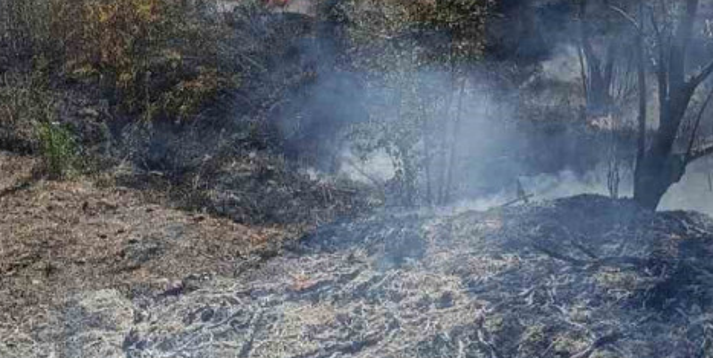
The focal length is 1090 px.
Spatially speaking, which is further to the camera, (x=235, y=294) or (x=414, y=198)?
(x=414, y=198)

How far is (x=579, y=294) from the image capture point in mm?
6073

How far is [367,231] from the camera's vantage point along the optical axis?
7.52m

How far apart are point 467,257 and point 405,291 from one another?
1.82 feet

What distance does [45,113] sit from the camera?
990 centimetres

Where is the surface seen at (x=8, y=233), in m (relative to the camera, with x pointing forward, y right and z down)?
(7.70, -2.50, 0.39)

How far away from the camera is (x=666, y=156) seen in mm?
7950

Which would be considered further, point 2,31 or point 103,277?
point 2,31

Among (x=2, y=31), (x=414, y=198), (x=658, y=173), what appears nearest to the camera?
(x=658, y=173)

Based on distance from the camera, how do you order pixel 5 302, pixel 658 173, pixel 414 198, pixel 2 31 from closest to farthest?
pixel 5 302
pixel 658 173
pixel 414 198
pixel 2 31

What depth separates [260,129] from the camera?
10.5 meters

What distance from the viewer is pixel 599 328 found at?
18.6ft

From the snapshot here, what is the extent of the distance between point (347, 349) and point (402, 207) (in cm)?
333

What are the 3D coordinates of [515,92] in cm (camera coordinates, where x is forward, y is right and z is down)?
(1272, 181, -99)

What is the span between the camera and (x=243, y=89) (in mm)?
11064

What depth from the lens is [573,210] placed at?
290 inches

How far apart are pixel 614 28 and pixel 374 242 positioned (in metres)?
5.24

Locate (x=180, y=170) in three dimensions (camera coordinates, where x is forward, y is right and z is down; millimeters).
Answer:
(9594, -1553, -73)

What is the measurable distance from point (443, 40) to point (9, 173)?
3.83m

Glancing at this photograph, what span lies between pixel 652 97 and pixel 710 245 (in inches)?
273

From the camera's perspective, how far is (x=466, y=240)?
23.1 ft

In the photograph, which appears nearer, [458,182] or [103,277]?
[103,277]

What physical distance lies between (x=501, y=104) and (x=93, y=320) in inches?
270
